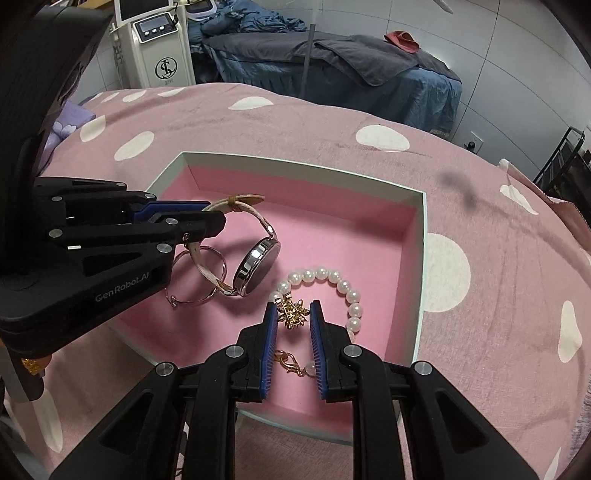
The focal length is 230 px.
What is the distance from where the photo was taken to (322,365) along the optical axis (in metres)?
0.073

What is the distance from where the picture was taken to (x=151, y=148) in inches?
10.01

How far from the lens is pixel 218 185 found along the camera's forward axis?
7.71 inches

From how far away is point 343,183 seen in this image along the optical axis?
154 millimetres

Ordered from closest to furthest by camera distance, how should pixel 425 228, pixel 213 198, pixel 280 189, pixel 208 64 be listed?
pixel 425 228 → pixel 280 189 → pixel 213 198 → pixel 208 64

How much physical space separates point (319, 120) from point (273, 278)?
22.3 cm

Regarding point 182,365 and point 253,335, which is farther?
point 182,365

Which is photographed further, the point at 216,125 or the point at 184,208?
the point at 216,125

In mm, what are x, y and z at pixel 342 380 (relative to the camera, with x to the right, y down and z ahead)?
(16, 46, 65)

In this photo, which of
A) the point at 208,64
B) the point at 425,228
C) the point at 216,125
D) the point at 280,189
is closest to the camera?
the point at 425,228

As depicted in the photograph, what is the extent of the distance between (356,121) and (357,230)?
0.621 feet

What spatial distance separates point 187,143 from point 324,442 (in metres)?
0.323

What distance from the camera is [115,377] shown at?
109 mm

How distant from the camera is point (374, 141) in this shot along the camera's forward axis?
0.806ft

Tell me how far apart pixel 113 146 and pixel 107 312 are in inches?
14.14

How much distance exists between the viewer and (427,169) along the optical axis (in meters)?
0.213

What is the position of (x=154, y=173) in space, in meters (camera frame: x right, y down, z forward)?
(-0.162, -0.078, 0.223)

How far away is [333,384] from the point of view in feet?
0.209

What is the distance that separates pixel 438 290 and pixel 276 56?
0.982 m

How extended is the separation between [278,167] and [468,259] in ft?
0.554

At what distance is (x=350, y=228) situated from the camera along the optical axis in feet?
0.579

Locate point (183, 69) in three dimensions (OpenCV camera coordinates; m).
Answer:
(-0.635, -0.983, 0.941)

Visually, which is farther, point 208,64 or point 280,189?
point 208,64
